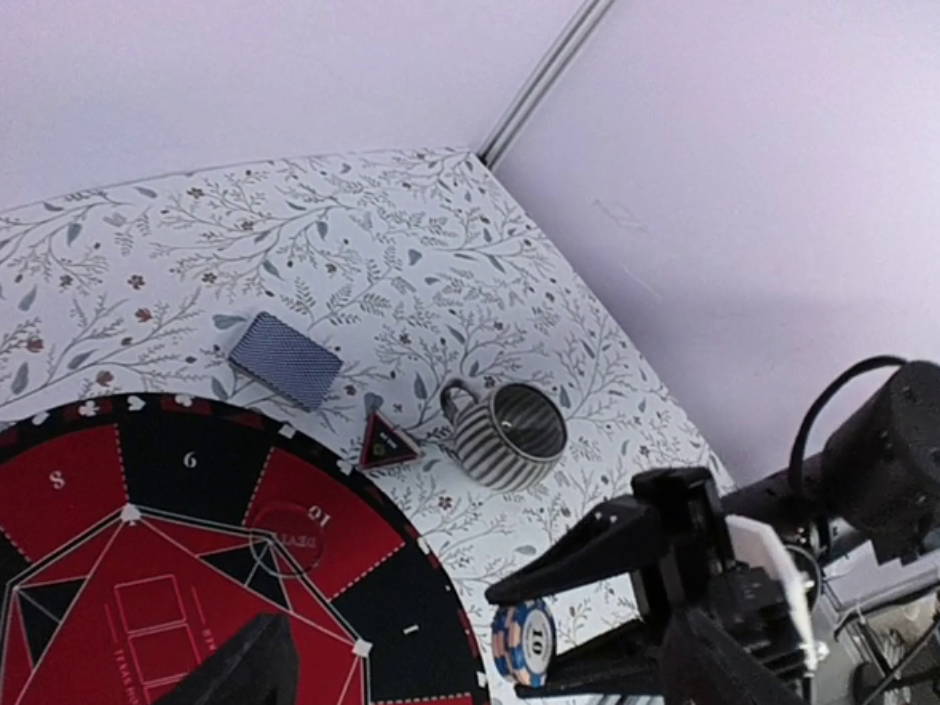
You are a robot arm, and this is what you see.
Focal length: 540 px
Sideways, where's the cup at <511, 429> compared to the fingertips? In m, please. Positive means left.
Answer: -0.031
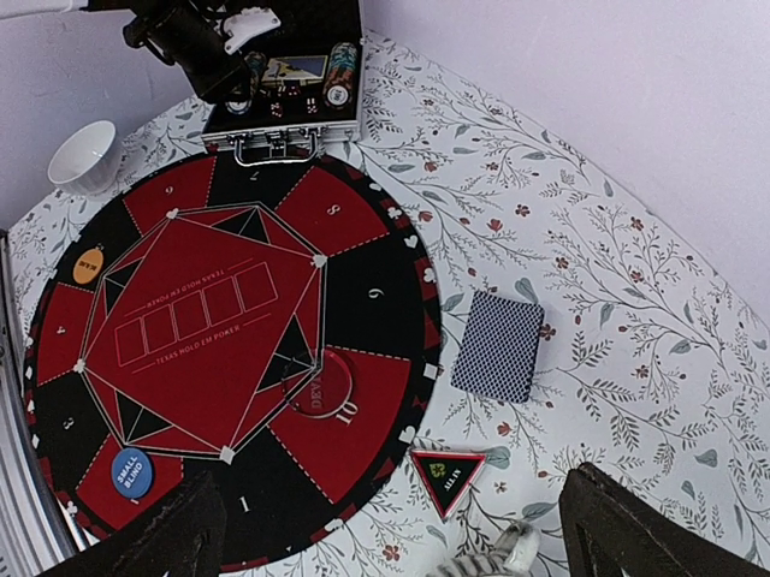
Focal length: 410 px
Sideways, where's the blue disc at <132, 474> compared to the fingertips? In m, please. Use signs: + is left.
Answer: +0.232
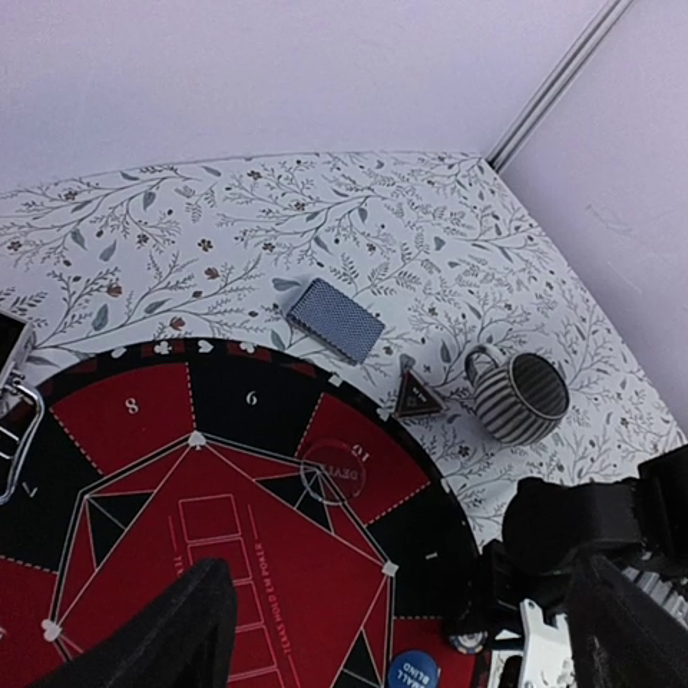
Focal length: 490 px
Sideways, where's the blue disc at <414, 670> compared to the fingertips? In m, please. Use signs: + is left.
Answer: -0.012
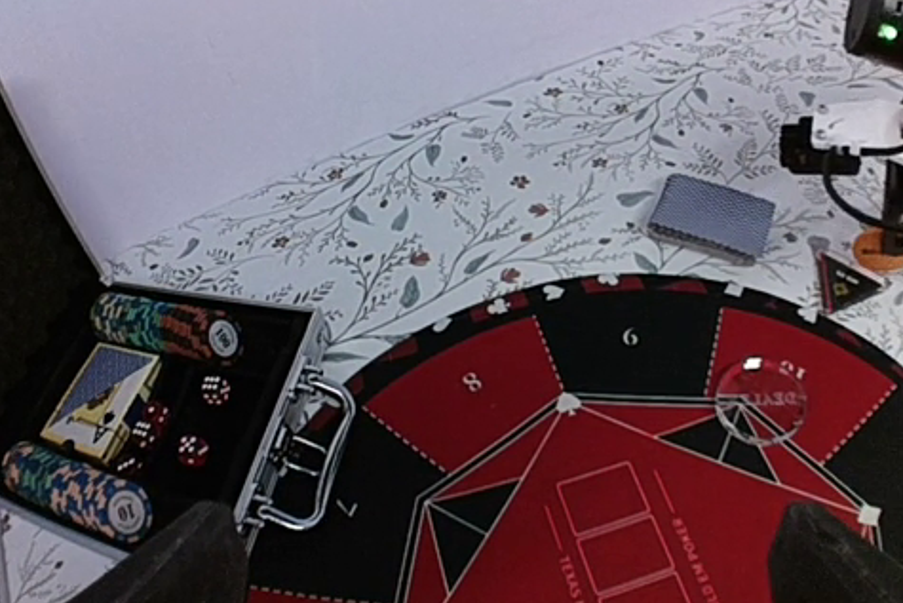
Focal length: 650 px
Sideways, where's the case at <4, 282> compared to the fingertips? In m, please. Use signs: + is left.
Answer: +0.351
